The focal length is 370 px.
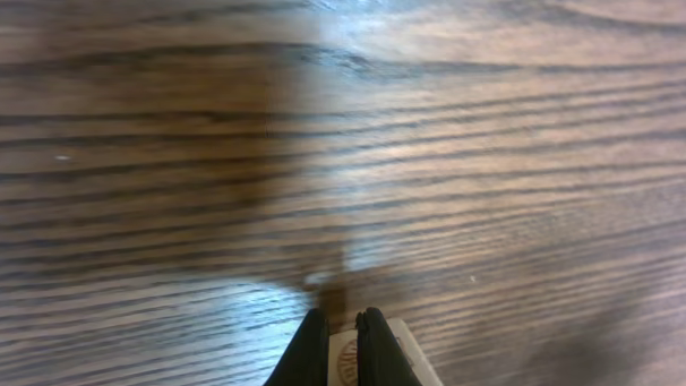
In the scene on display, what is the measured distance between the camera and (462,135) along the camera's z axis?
0.10 metres

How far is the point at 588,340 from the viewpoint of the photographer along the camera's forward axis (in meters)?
0.15

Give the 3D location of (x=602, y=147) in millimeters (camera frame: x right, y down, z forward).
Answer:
(81, -14, 114)

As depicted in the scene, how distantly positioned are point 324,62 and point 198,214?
1.89 inches

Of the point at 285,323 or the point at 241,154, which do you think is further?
the point at 285,323

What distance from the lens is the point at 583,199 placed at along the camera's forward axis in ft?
0.39

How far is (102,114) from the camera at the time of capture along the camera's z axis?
0.08 m

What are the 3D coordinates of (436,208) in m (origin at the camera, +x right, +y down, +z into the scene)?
(0.027, 0.005, 0.107)

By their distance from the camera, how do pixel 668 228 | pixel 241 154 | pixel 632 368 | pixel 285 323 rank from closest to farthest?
pixel 241 154
pixel 285 323
pixel 668 228
pixel 632 368

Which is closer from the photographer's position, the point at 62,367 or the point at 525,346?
the point at 62,367

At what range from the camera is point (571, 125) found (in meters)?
0.11

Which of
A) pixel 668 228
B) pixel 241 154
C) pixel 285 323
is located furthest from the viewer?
pixel 668 228

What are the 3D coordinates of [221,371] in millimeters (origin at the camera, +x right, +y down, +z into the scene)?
(-37, 54, 109)

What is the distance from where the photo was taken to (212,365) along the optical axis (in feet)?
0.35

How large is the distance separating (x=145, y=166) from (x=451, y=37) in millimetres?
80

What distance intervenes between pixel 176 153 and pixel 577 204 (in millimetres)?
121

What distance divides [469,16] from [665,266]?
0.13m

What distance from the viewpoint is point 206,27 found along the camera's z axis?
0.08 meters

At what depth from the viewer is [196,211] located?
0.298 feet

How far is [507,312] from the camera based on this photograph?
0.425ft

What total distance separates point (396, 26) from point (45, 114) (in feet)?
0.26

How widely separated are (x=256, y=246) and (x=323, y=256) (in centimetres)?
1.9
